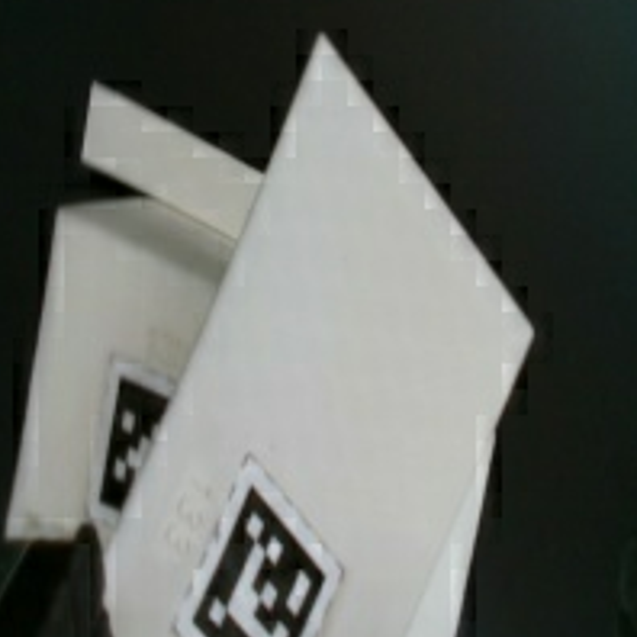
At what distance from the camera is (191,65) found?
0.25 m

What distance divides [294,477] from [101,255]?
2.37 inches

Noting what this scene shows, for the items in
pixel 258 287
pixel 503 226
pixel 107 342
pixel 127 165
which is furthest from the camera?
pixel 503 226

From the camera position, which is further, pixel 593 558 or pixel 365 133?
pixel 593 558

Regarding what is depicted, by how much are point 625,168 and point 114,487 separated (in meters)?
0.28

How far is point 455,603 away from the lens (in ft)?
0.47

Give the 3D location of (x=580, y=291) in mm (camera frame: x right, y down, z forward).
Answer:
(147, -9, 283)

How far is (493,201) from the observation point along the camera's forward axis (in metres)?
0.27

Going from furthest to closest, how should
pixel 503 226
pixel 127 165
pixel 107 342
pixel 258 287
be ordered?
pixel 503 226
pixel 127 165
pixel 107 342
pixel 258 287

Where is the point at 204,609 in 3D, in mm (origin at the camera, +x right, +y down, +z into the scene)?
(-23, 32, 102)

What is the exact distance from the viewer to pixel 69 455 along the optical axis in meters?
0.13

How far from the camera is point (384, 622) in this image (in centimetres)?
10.5

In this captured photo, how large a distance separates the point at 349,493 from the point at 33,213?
211mm

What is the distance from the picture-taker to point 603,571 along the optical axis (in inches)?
11.74

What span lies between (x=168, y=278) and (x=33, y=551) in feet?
0.20

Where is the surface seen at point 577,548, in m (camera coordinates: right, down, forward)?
(0.150, 0.075, 0.295)

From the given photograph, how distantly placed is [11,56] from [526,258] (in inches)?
10.50

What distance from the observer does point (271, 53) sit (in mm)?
256

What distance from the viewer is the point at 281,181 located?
0.10 metres

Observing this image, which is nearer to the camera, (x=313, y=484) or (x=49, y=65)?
(x=313, y=484)

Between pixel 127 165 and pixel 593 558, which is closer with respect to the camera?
pixel 127 165

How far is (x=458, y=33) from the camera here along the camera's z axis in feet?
0.87
